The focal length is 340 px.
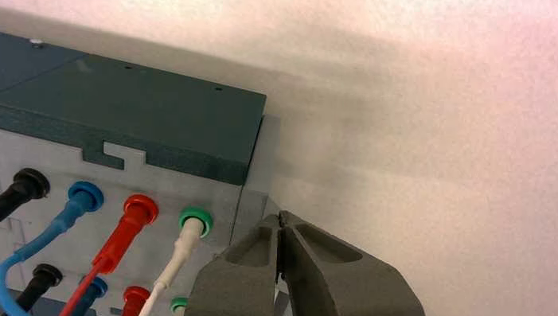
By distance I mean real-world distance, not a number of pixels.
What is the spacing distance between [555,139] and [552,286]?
10.7cm

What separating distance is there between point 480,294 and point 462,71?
0.505ft

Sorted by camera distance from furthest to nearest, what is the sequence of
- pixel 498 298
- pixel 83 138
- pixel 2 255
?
pixel 498 298 > pixel 2 255 > pixel 83 138

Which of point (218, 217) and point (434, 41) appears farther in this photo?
point (434, 41)

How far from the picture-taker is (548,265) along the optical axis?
0.703ft

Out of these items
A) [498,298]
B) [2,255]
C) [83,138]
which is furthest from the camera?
[498,298]

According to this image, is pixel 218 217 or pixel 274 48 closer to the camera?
pixel 218 217

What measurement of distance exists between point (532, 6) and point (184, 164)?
6.26 inches

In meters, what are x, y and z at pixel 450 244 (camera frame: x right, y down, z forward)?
(0.104, 0.053, 0.211)

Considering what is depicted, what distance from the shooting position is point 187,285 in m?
0.155

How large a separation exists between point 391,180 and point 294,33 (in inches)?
3.75

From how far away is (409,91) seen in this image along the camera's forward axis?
168 millimetres

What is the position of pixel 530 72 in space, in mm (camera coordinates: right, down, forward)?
(116, -39, 163)

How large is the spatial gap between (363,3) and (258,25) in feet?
0.155

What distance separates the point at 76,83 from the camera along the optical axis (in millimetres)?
131

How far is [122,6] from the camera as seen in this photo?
0.154m

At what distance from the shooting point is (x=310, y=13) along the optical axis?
15.3 centimetres

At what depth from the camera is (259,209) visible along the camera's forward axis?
0.131 m

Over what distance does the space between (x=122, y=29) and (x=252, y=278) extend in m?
0.139

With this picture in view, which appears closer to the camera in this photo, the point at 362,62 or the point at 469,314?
the point at 362,62

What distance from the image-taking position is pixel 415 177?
19.0cm

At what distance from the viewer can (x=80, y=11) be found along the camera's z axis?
0.508 ft

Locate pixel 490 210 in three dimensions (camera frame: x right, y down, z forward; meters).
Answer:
(0.120, 0.030, 0.198)
